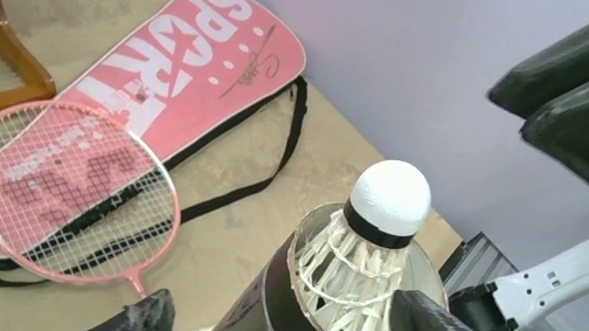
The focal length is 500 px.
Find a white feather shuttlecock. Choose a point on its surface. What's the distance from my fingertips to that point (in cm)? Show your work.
Where the fingertips would meet: pixel (293, 300), depth: about 14.8 cm
White feather shuttlecock: pixel (351, 257), depth: about 16.9 cm
Forward = object depth - fingertip depth = 16.9 - 14.8 = 2.1 cm
Right of the fingertips: about 1.8 cm
Down from the fingertips: about -1.1 cm
Distance = sqrt(forward^2 + right^2 + down^2) = sqrt(2.1^2 + 1.8^2 + (-1.1)^2) = 3.0 cm
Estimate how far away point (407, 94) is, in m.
0.876
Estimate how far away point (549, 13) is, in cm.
69.8
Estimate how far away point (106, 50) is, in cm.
73.2
